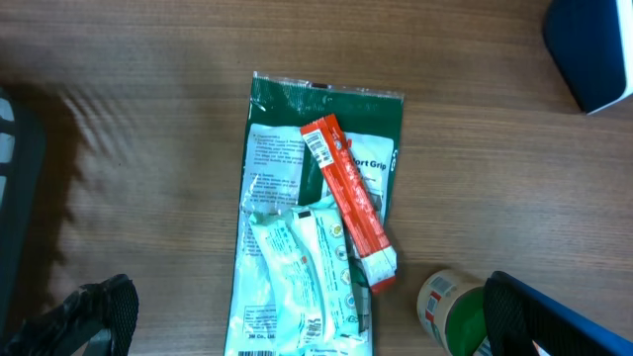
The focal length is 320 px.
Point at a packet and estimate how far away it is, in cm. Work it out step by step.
Position in the image: (300, 238)
Endpoints: (271, 282), (348, 266)
Apparent size = √((348 - 271)² + (282 - 266)²) = 79 px
True size ≈ 6.2 cm
Depth = focal length × true size / apparent size = 320 × 6.2 / 79 = 25.1 cm
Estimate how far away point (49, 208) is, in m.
0.280
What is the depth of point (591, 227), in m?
0.317
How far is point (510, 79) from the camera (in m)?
0.316
